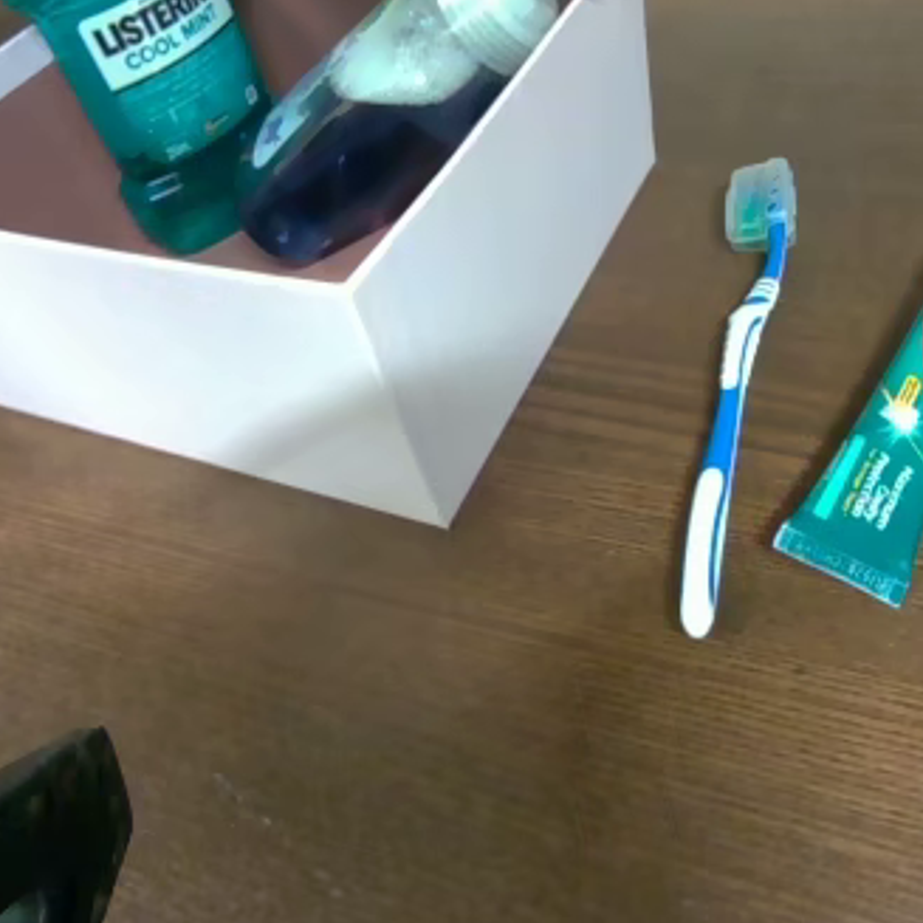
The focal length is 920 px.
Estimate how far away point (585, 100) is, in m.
0.29
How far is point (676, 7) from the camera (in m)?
0.46
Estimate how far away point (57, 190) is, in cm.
34.8
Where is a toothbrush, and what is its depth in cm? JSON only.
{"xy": [763, 196], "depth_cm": 32.5}
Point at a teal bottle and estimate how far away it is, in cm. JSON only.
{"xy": [125, 4], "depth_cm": 31.1}
